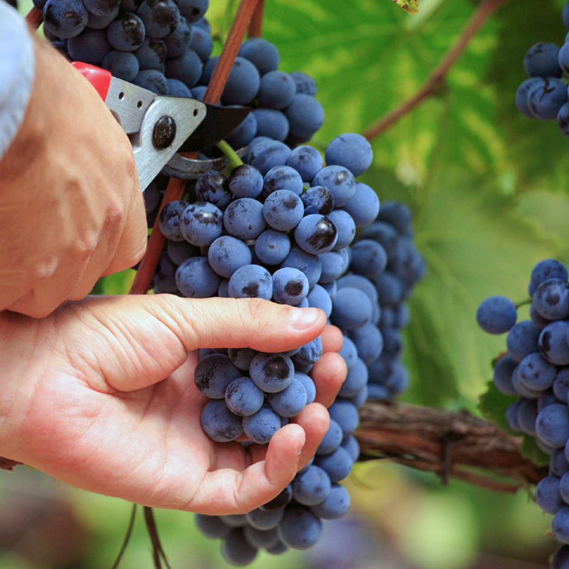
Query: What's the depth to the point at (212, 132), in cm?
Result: 41.6 cm
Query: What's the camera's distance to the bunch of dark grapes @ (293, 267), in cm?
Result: 39.2 cm
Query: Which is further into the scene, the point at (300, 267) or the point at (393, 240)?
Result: the point at (393, 240)
